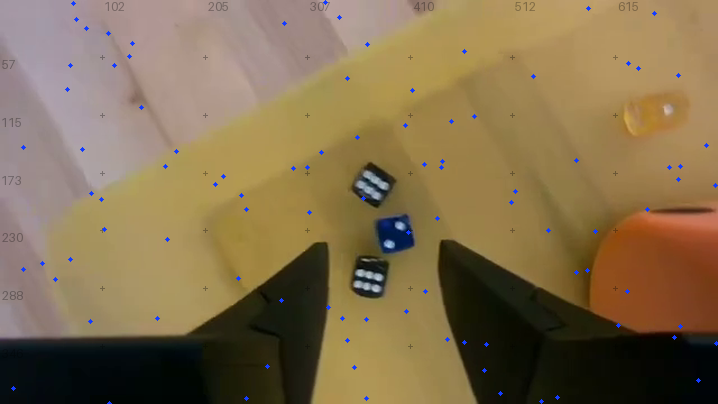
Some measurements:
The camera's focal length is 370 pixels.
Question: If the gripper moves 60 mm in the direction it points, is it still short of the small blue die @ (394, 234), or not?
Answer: no

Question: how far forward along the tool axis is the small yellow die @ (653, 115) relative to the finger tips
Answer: approx. 41 mm

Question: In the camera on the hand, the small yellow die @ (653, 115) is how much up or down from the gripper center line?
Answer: up by 38 mm

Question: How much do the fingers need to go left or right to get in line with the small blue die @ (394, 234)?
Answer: right by 4 mm

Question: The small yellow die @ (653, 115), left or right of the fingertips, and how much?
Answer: right by 99 mm

